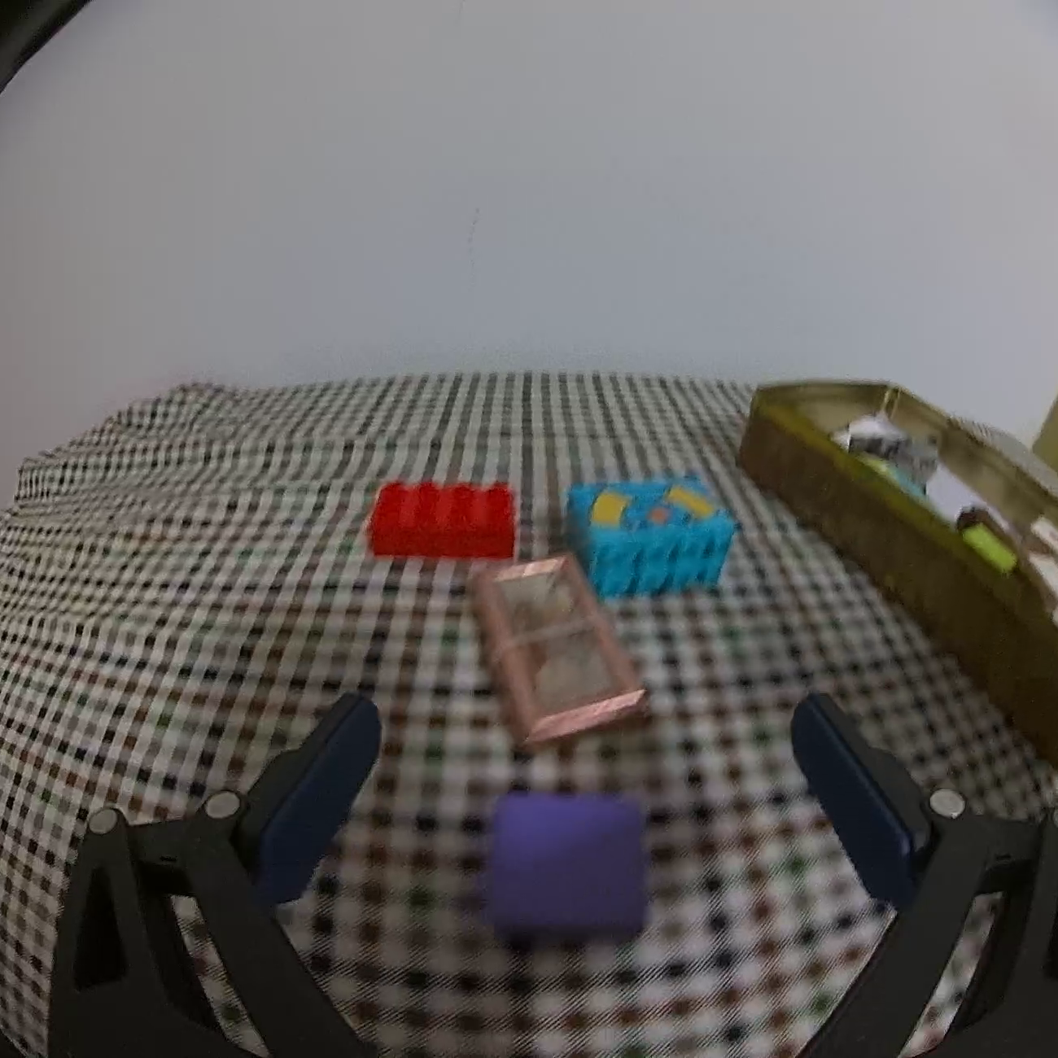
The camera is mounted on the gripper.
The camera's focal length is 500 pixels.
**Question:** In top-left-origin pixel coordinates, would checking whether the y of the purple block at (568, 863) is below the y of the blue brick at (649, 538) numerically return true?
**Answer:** No

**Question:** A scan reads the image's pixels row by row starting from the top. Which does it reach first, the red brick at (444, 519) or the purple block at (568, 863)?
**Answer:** The red brick

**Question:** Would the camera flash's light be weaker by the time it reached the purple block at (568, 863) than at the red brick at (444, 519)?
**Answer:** No

